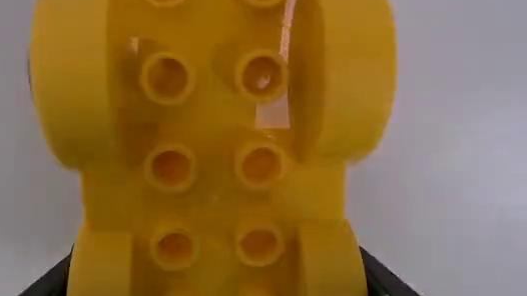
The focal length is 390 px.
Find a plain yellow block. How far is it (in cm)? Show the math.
Location: (213, 68)
Opposite edges: (50, 147), (373, 147)
Apparent size = 373 - 50 = 323 px
Physical size ≈ 5.6 cm
Depth = focal length * physical size / apparent size = 390 * 5.6 / 323 = 6.8 cm
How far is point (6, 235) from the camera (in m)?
0.122
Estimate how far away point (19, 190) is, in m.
0.118
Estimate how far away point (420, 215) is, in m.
0.123
